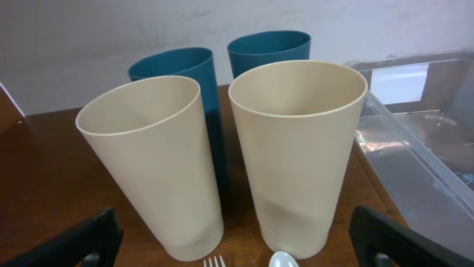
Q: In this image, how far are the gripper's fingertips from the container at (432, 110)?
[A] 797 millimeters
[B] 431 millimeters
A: B
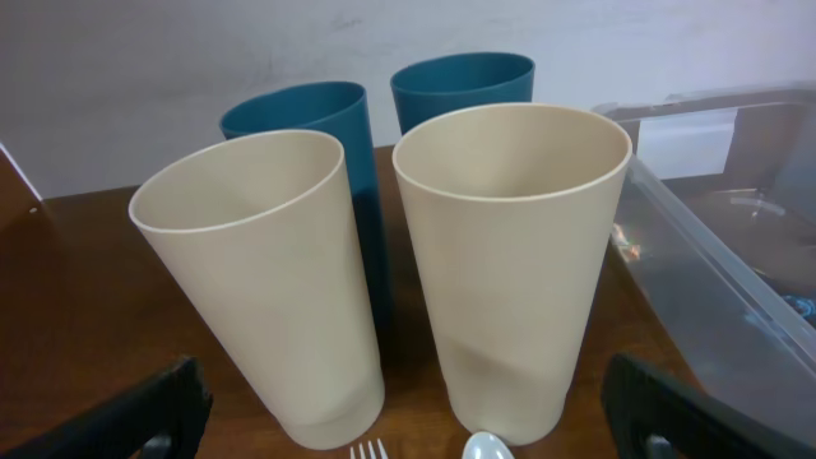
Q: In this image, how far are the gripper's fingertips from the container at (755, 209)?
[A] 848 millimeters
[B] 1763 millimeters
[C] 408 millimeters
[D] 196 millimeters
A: C
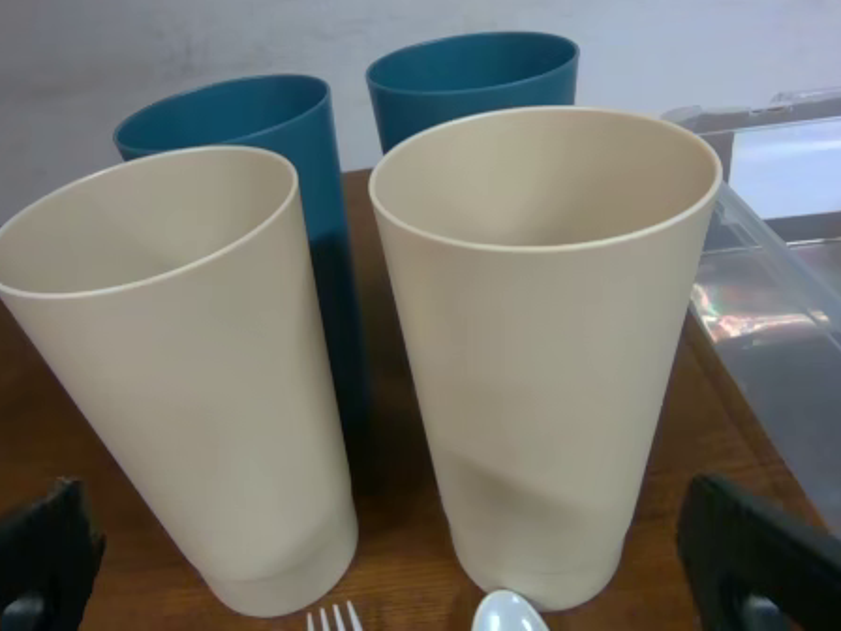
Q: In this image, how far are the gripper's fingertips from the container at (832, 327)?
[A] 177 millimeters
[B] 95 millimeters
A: A
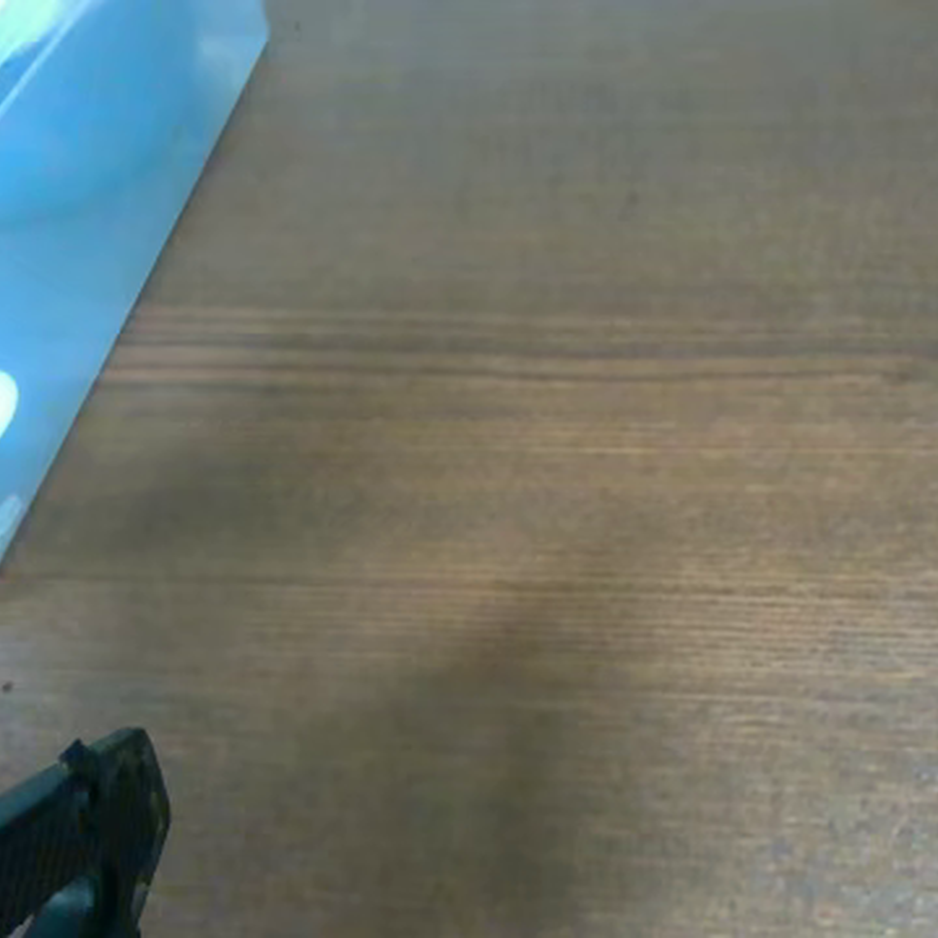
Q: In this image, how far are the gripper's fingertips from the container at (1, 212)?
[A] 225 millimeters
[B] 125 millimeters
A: A
